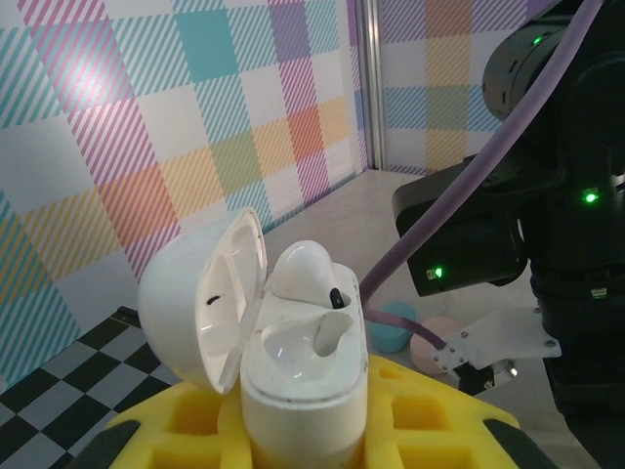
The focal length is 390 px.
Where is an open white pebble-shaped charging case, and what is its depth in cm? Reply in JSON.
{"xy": [303, 381], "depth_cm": 5.5}
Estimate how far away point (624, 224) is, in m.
0.189
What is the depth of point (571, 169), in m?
0.173
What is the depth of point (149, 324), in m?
0.056
